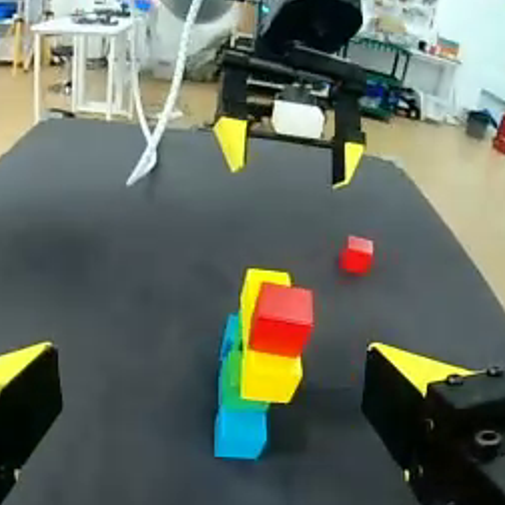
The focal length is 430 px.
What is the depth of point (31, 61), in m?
3.87
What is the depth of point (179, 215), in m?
0.51
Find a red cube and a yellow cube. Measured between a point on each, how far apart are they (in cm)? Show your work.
Red cube: at (283, 307), depth ~ 22.3 cm
Yellow cube: at (269, 377), depth ~ 22.3 cm
Offset in the image plane ~ 4.2 cm
Depth offset = 22.3 - 22.3 = 0.0 cm
Distance = sqrt(offset in the image plane**2 + depth offset**2) = sqrt(4.2**2 + 0.0**2) = 4.2 cm
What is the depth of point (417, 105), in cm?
425.4
